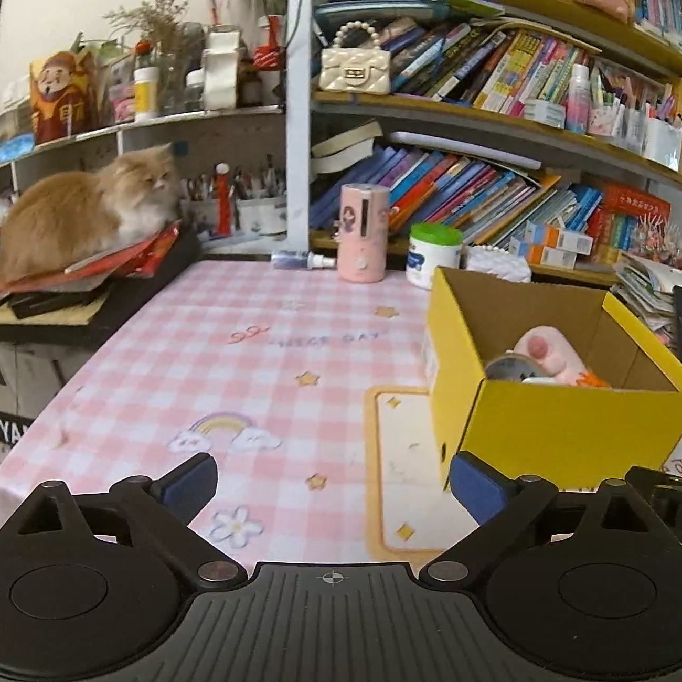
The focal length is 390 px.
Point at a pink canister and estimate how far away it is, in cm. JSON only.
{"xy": [363, 234], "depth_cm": 63.1}
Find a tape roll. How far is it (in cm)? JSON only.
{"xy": [504, 366], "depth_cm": 36.1}
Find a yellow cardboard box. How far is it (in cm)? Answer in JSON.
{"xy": [569, 425], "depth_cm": 26.3}
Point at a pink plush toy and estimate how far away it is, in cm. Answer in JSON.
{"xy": [551, 349], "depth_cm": 37.9}
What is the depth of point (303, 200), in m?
0.688
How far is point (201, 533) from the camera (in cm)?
27.0
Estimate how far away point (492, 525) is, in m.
0.073
